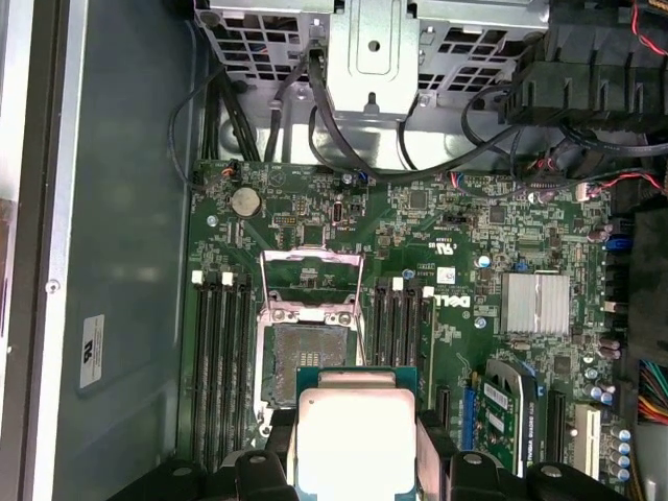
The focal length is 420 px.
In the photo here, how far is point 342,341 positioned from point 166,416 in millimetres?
132

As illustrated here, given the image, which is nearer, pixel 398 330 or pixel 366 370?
pixel 366 370

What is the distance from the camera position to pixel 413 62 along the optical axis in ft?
0.72

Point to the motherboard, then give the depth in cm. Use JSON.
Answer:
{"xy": [459, 223], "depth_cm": 29.4}

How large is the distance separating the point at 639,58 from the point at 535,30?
6.1 centimetres

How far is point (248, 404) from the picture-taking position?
0.29 metres

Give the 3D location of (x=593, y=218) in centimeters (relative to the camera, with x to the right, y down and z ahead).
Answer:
(19.1, -2.6, 30.0)

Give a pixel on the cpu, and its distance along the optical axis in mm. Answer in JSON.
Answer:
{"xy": [355, 444], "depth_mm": 147}

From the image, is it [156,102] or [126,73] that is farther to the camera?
[156,102]

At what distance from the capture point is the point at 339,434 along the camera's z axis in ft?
0.48

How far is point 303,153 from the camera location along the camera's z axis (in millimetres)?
311

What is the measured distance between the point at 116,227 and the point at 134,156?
40 mm

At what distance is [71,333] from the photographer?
16.7cm

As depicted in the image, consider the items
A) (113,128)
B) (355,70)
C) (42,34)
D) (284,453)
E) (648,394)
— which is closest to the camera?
(284,453)

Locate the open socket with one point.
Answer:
[304, 360]

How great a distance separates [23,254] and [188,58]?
0.19m

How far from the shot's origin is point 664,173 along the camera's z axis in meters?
0.26

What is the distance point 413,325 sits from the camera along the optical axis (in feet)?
0.96

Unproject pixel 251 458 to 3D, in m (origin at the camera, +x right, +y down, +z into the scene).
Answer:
(-0.020, 0.052, 0.104)

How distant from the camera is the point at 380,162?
0.31 m
